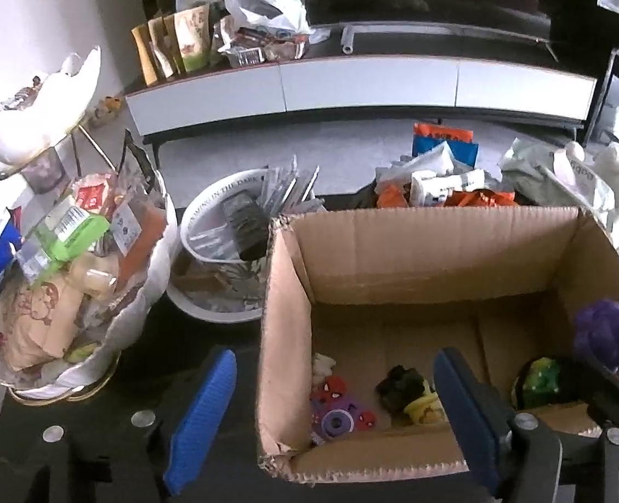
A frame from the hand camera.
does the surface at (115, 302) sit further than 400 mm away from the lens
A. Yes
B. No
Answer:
B
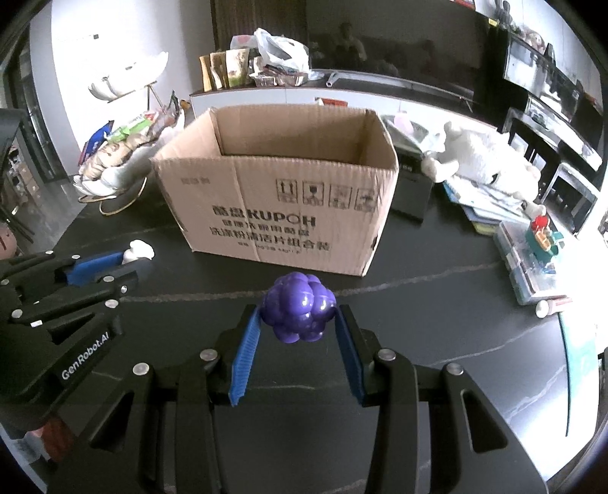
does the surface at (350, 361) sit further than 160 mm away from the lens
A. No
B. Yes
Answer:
A
